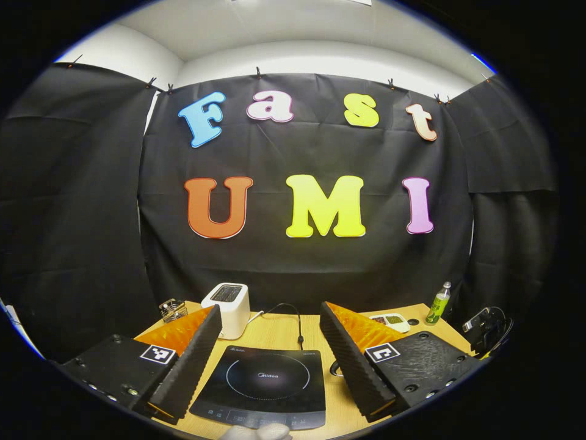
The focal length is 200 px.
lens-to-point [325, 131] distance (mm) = 776
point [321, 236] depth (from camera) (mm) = 784
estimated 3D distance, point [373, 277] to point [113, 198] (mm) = 1225
